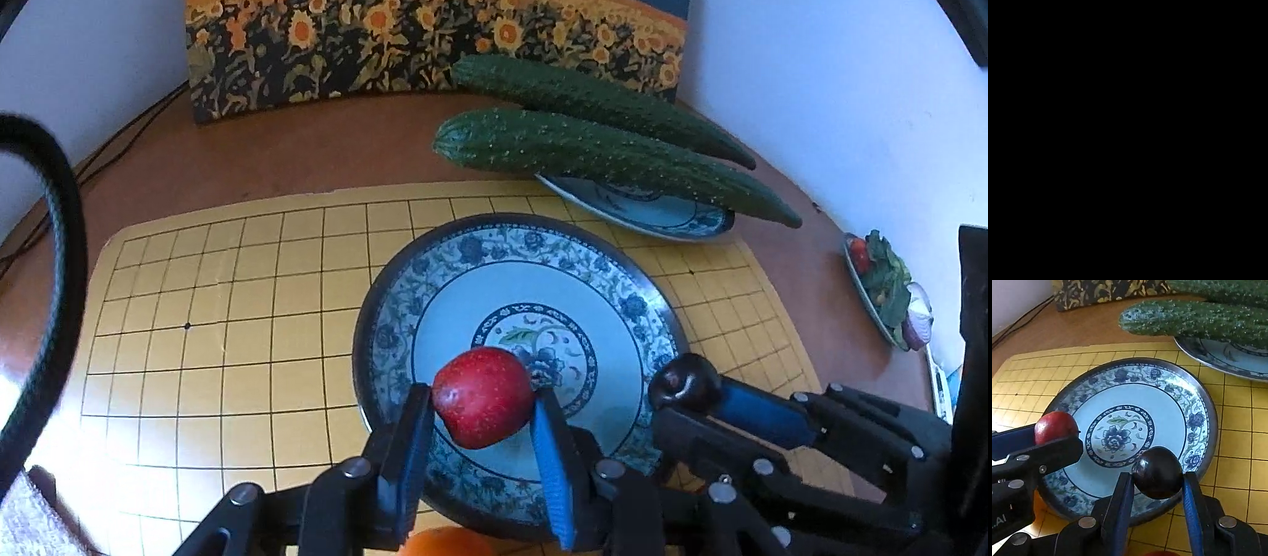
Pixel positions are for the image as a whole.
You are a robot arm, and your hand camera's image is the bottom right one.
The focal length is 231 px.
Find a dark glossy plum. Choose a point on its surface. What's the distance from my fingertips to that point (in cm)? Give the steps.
Where the fingertips would meet: pixel (1161, 482), depth ≈ 12.9 cm
Dark glossy plum: pixel (1158, 472), depth ≈ 11.1 cm
Forward = object depth - fingertip depth = 11.1 - 12.9 = -1.8 cm
Right of the fingertips ≈ -0.1 cm
Down from the fingertips ≈ -1.0 cm
Total distance = sqrt(forward^2 + right^2 + down^2) = sqrt((-1.8)^2 + (-0.1)^2 + (-1.0)^2) = 2.1 cm
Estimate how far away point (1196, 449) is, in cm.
15.3
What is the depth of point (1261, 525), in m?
0.12
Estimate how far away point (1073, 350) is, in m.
0.27
